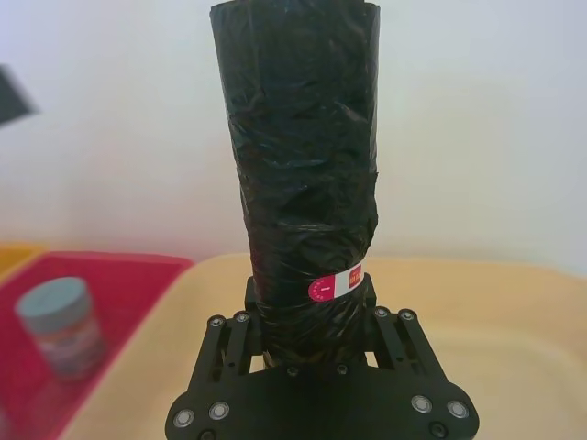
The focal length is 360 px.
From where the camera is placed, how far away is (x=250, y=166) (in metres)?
0.101

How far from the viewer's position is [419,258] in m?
0.328

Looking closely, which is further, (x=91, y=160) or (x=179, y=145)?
(x=91, y=160)

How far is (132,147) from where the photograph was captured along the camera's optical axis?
14.06 inches

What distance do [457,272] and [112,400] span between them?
288mm

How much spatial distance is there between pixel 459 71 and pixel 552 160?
0.344 feet

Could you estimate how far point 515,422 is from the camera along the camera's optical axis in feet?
0.865

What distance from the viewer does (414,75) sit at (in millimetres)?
266

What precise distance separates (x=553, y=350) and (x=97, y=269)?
439mm

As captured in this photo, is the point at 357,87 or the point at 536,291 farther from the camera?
the point at 536,291

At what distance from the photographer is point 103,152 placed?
367 millimetres

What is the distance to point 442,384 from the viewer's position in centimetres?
10.7

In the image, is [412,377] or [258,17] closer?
[258,17]

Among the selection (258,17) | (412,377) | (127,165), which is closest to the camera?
(258,17)

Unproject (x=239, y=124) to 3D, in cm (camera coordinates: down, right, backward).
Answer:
(-2.6, -1.4, -9.6)

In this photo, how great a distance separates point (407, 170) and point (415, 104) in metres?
0.056

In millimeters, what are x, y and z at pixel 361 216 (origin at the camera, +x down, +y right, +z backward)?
(-1, 22, -112)

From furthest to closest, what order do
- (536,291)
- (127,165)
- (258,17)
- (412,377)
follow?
1. (127,165)
2. (536,291)
3. (412,377)
4. (258,17)

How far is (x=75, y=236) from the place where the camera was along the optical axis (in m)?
0.432

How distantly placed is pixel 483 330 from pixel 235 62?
0.342 m

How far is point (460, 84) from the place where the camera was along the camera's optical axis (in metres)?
0.263

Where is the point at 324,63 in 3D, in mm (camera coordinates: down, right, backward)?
(-37, 8, -86)

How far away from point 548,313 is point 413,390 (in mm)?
280
